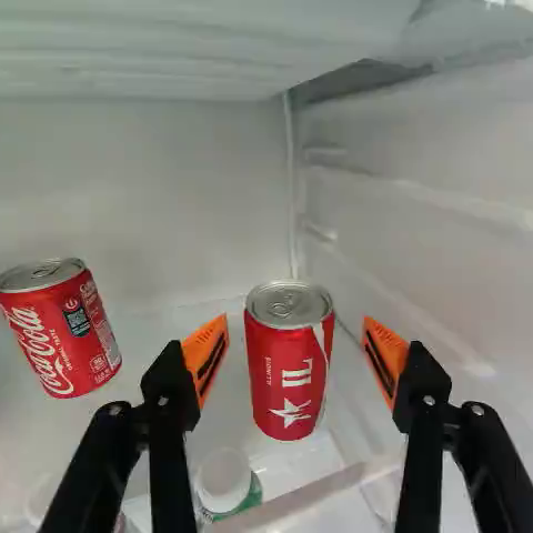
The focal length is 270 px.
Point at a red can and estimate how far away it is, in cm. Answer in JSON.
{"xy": [288, 372], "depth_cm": 15.5}
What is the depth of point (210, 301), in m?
0.376
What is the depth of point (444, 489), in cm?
19.3
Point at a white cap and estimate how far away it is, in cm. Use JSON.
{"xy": [224, 481], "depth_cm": 19.3}
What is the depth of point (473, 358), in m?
0.158
